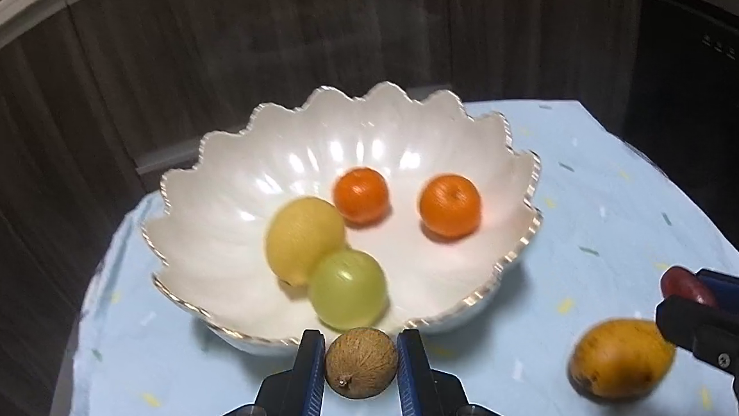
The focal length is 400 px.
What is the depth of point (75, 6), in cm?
41.1
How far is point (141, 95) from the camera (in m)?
0.55
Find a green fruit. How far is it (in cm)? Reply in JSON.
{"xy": [347, 288], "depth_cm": 22.3}
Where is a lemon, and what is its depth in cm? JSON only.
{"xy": [304, 239], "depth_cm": 24.7}
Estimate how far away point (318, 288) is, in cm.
22.8
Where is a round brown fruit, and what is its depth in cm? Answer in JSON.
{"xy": [362, 364], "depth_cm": 10.8}
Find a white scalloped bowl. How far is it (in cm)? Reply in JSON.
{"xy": [211, 190], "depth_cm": 32.3}
